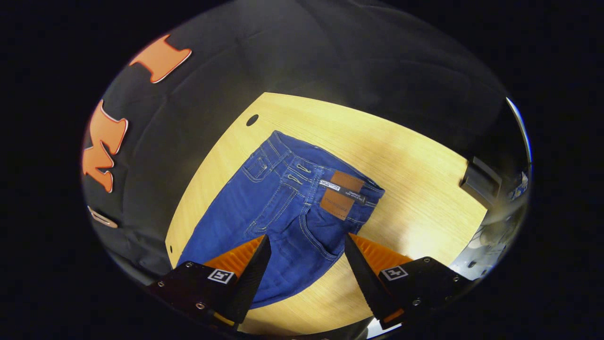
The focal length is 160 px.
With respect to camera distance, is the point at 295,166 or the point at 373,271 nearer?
the point at 373,271

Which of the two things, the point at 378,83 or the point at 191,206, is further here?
the point at 378,83

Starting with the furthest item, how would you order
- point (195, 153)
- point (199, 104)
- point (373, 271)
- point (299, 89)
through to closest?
point (299, 89) → point (195, 153) → point (199, 104) → point (373, 271)

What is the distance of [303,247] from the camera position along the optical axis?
19.1 centimetres

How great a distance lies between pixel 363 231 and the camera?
0.590 feet

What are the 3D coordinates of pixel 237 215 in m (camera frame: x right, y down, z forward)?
(-0.139, 0.101, 0.291)

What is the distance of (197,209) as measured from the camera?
0.418 meters

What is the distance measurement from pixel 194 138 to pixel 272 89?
1.355 feet

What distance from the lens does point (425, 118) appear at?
57.5cm

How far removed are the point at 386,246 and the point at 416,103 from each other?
2.594 feet

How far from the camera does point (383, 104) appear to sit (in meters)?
0.642

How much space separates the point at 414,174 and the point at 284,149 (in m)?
0.244

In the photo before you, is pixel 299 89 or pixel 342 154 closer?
pixel 342 154

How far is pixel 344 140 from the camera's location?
0.260 m

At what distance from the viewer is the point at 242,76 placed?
0.442m

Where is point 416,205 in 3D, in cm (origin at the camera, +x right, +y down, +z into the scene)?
(15.4, 4.9, 15.8)

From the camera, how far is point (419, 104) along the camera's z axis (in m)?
0.522

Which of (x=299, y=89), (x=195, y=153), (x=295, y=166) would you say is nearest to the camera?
(x=295, y=166)

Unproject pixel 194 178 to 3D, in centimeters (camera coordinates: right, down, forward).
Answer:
(-47.8, 2.5, 54.1)

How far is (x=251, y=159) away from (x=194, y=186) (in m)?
0.375

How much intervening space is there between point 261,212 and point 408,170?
0.255m

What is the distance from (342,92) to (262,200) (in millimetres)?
664

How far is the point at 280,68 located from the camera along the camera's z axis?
1.592 feet
